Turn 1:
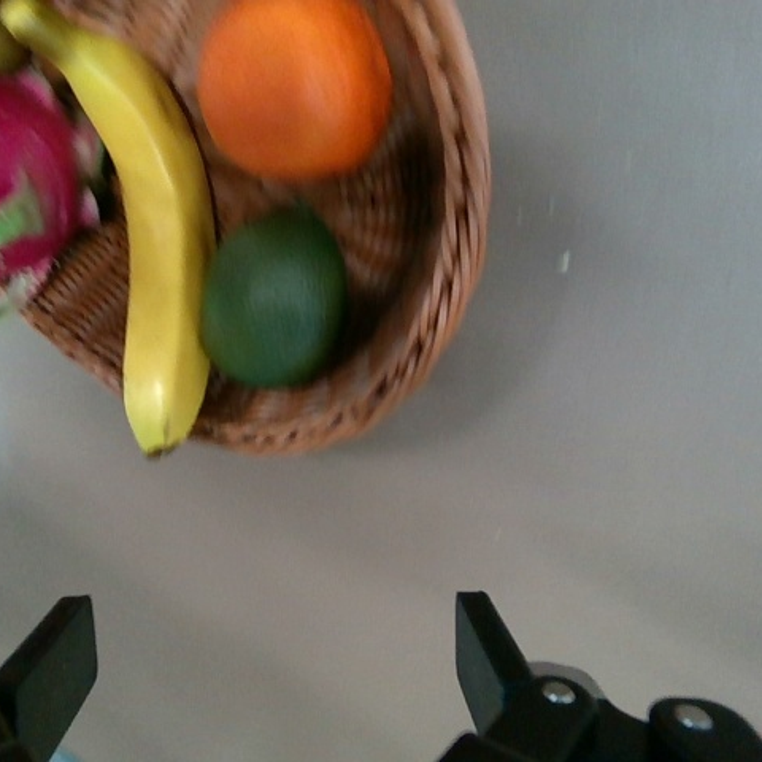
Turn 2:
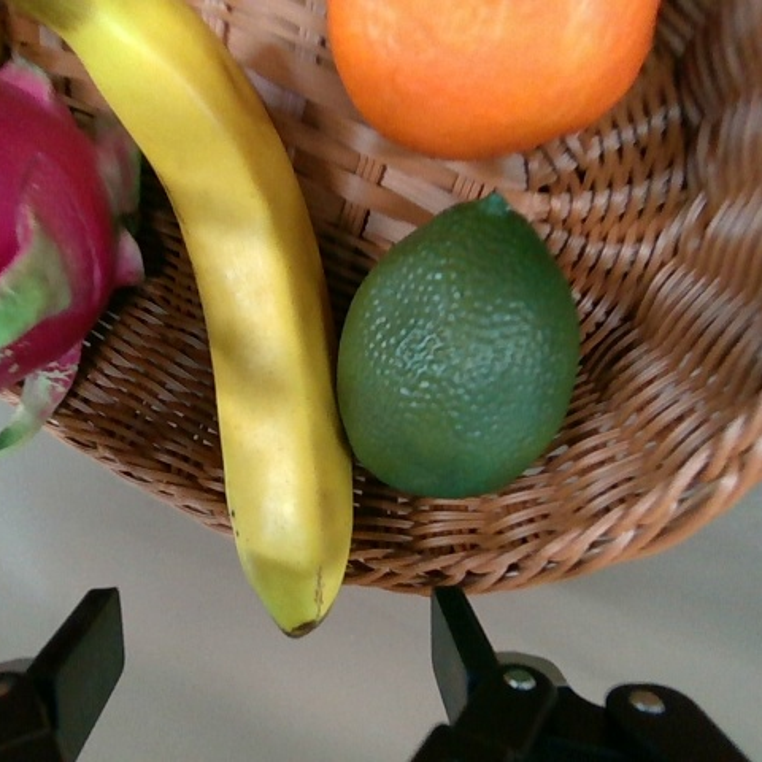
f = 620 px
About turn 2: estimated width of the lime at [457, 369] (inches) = 2.8
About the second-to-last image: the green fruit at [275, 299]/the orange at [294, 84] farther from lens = green fruit
